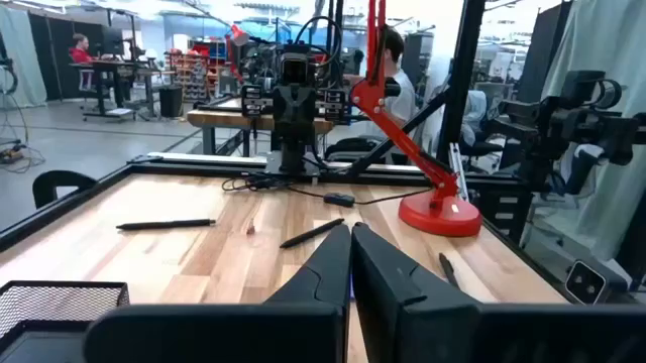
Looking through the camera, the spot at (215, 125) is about 170.3 centimetres away.
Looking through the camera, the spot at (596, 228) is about 219.2 centimetres away.
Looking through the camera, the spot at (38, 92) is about 484.0 centimetres away.
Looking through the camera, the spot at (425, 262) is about 46.9 centimetres away.
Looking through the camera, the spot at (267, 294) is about 38.2 centimetres away.
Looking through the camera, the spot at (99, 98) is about 491.1 centimetres away.
